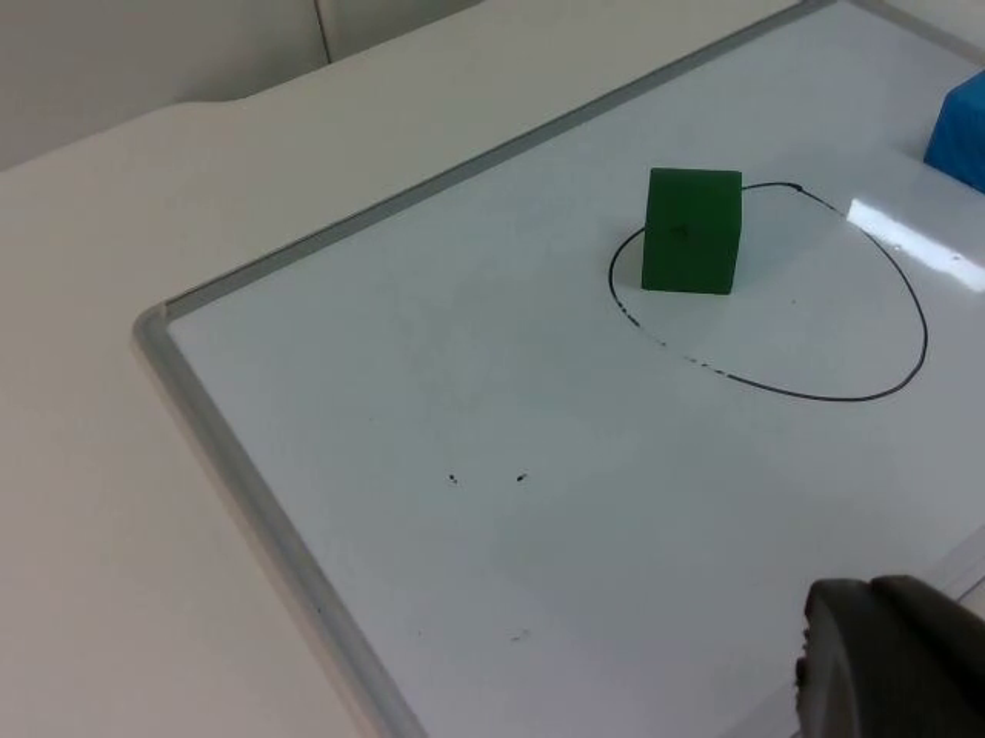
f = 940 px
Q: Distance from the green cube at 693,203 to the blue cube at 956,152 (inches)?
A: 7.6
Q: How wide is the green cube at 693,203, for grasping purposes (inches)?
A: 1.9
